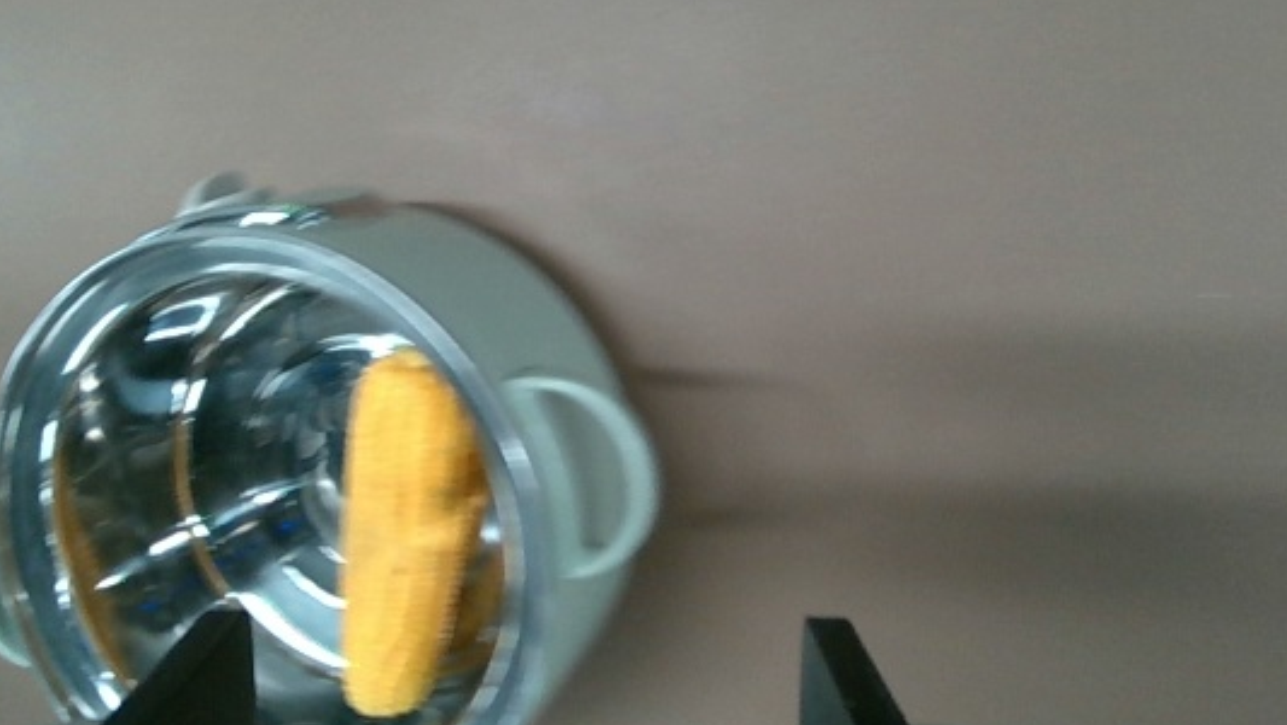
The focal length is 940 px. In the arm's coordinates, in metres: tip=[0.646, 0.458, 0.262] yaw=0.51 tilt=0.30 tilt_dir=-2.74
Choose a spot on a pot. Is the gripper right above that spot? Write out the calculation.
Pot: at (170, 404)
Going straight down, the gripper lands at: (745, 384)
Gap right in the picture ≈ -0.227 m
Gap up in the picture ≈ -0.002 m
Picture right, in the arm's axes = (cos(yaw), sin(yaw)) = (cos(0.51), sin(0.51)) = (0.873, 0.488)
Picture up, in the arm's axes = (-sin(yaw), cos(yaw)) = (-0.488, 0.873)
Move = gap right · picture right + gap up · picture up = -0.227 · (0.873, 0.488) + (-0.002) · (-0.488, 0.873) = (-0.197, -0.113) m
Target = tip + move = (0.646, 0.458) + (-0.197, -0.113) = (0.449, 0.345) m
Length of the move = √((-0.197)² + (-0.113)²) = 0.227 m
Lined up (within 0.02 m)? 0.227 ≥ 0.02, so no
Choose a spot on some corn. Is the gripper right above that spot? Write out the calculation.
Corn: at (416, 489)
Going straight down, the gripper lands at: (745, 384)
Gap right in the picture ≈ -0.100 m
Gap up in the picture ≈ -0.022 m
Picture right, in the arm's axes = (cos(yaw), sin(yaw)) = (cos(0.51), sin(0.51)) = (0.873, 0.488)
Picture up, in the arm's axes = (-sin(yaw), cos(yaw)) = (-0.488, 0.873)
Move = gap right · picture right + gap up · picture up = -0.100 · (0.873, 0.488) + (-0.022) · (-0.488, 0.873) = (-0.077, -0.068) m
Target = tip + move = (0.646, 0.458) + (-0.077, -0.068) = (0.569, 0.390) m
Length of the move = √((-0.077)² + (-0.068)²) = 0.103 m
Lined up (within 0.02 m)? 0.103 ≥ 0.02, so no
